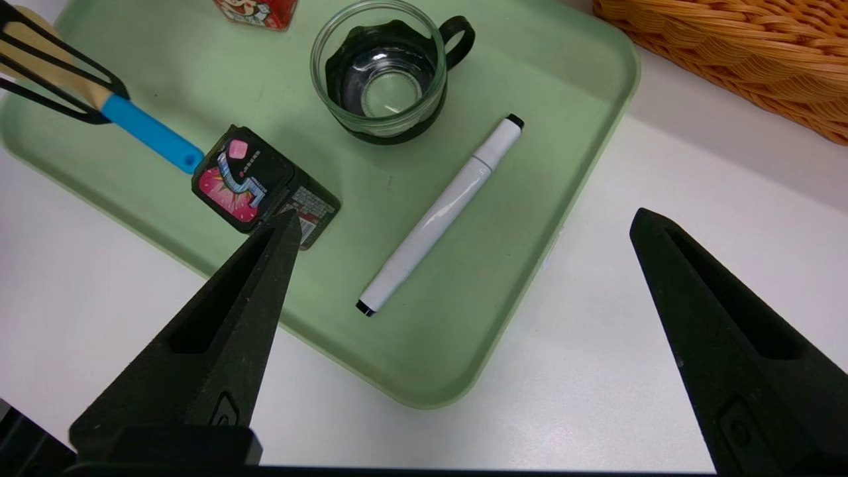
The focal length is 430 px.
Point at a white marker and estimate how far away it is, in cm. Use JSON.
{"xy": [440, 211], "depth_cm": 26.2}
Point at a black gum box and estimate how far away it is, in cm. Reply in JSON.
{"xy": [256, 179], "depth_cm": 20.4}
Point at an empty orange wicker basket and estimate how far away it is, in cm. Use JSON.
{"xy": [729, 60], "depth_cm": 24.1}
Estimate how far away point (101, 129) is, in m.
0.304
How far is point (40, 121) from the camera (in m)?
0.309
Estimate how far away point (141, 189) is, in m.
0.295
